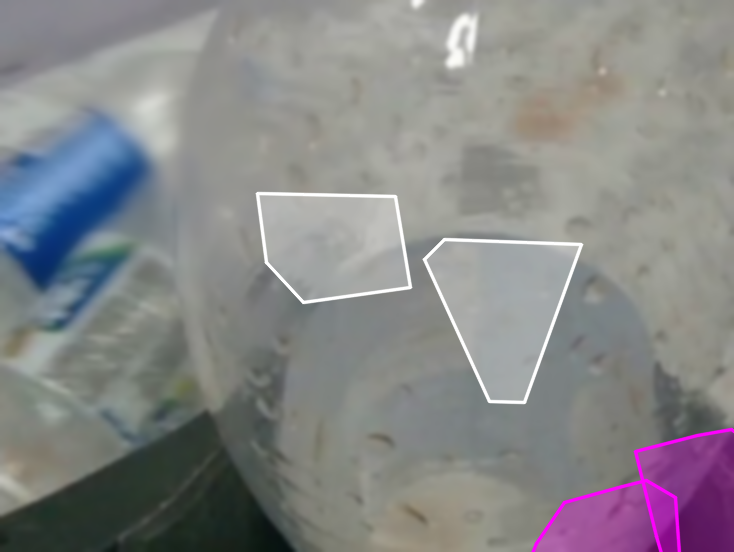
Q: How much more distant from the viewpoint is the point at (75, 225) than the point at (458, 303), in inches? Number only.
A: 13.6
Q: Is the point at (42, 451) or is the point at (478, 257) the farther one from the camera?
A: point at (42, 451)
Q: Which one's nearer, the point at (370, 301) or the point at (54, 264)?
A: point at (370, 301)
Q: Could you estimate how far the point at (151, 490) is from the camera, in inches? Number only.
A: 3.6
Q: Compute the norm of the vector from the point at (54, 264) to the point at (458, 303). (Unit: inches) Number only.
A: 14.5
